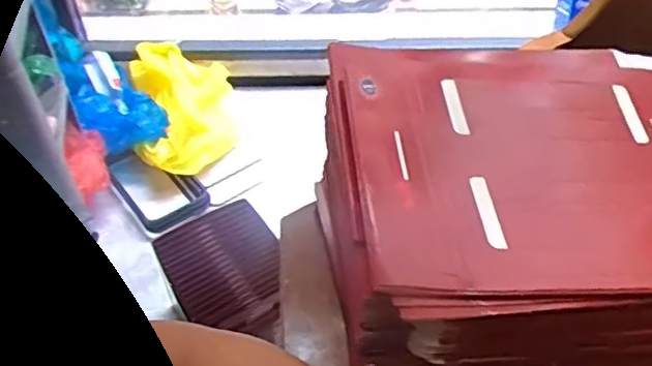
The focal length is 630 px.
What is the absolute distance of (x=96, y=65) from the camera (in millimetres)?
1584

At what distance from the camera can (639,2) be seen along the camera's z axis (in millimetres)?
893

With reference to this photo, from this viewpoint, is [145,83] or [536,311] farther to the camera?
[145,83]

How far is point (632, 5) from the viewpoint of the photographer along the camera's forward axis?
0.90 metres

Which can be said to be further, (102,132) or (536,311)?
(102,132)

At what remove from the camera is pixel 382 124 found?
434 millimetres

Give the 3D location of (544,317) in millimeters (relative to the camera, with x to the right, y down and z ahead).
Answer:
(121, 75, 347)

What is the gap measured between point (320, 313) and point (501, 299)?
21.5cm

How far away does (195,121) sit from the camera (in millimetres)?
1569

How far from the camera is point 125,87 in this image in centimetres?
162.5

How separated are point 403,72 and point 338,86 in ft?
0.16

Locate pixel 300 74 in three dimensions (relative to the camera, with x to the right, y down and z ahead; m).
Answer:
(-0.069, -0.293, 1.705)

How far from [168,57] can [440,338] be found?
139.8 cm

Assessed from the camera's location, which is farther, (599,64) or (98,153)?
(98,153)

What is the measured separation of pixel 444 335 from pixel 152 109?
129.9 centimetres

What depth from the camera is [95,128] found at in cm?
150.3

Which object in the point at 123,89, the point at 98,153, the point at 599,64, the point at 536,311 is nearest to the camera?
the point at 536,311

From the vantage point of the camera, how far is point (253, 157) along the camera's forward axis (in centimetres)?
158.4

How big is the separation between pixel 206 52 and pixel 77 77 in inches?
13.19

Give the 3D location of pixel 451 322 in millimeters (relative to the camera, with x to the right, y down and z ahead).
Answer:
(68, 76, 343)

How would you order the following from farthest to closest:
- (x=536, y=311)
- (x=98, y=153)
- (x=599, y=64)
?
(x=98, y=153), (x=599, y=64), (x=536, y=311)

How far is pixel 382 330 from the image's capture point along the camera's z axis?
354 millimetres

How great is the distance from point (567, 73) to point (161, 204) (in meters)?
1.18
